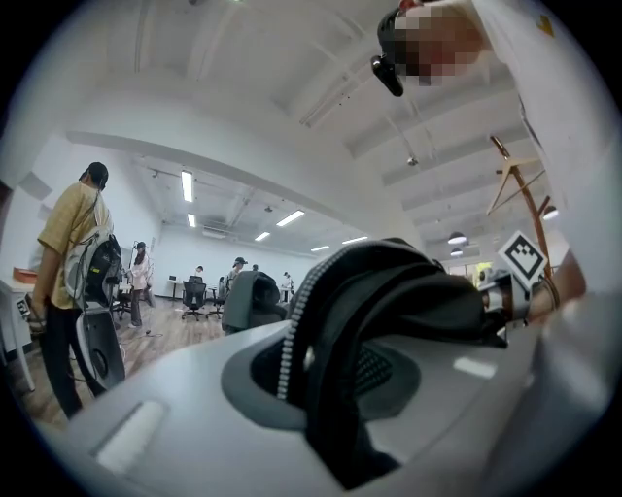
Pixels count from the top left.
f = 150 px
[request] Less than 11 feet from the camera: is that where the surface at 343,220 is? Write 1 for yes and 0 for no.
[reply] 1
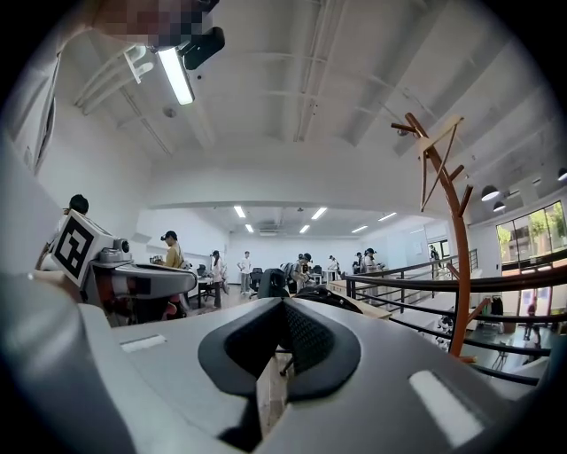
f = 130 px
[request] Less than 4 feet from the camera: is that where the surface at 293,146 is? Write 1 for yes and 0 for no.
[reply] 0
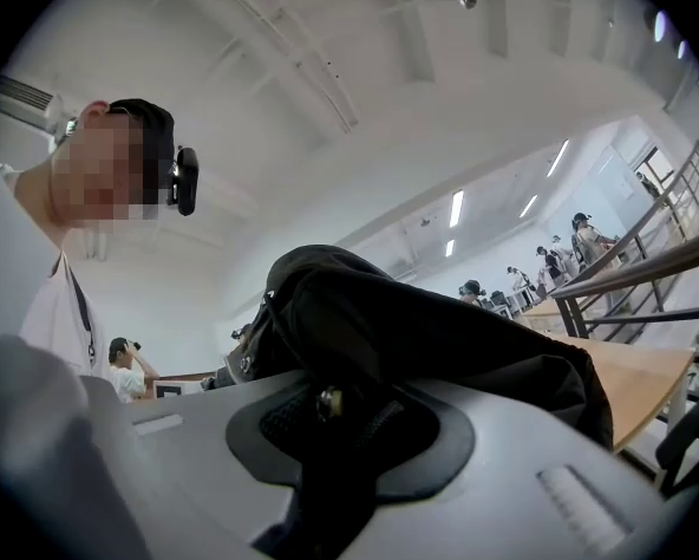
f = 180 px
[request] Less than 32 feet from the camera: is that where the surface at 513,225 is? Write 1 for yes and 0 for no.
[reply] 1
